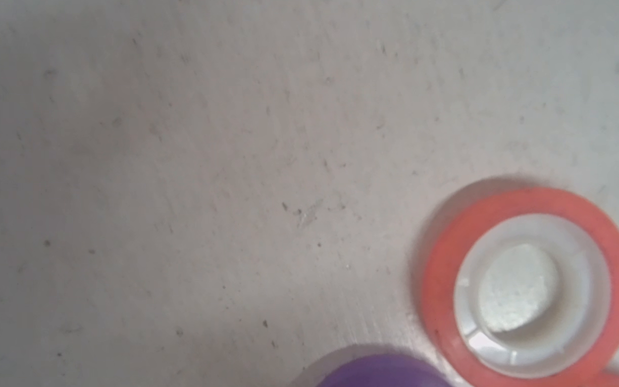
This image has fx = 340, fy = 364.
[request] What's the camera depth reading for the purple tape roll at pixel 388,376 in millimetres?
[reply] 83 mm
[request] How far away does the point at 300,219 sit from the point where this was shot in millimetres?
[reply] 90 mm
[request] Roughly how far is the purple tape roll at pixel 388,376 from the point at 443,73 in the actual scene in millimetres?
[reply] 75 mm
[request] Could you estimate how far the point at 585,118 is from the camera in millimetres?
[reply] 94 mm
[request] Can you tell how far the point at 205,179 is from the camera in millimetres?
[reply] 91 mm
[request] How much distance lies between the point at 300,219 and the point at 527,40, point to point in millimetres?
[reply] 72 mm
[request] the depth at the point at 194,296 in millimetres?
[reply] 88 mm
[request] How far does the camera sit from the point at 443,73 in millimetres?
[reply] 95 mm
